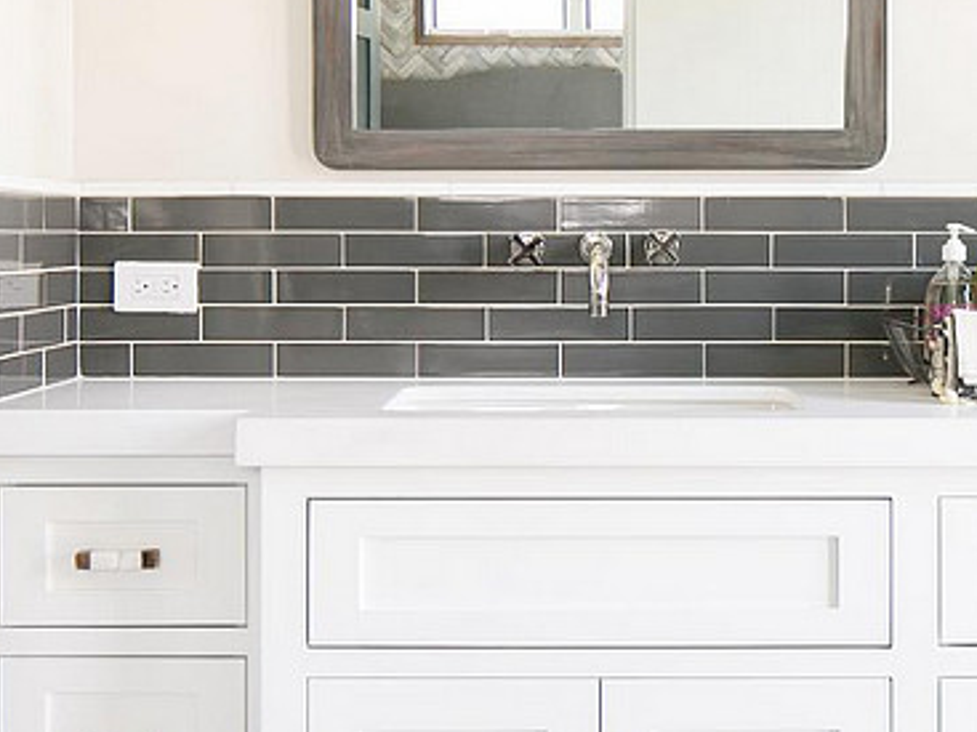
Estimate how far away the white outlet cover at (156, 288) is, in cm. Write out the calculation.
Opposite edges: (112, 288), (200, 289)
True size ≈ 12.4 cm
Apparent size = sqrt((200 - 112)^2 + (289 - 288)^2) = 88 px
Focal length ≈ 2000 px
Distance = focal length * true size / apparent size = 2000 * 12.4 / 88 = 281.8 cm
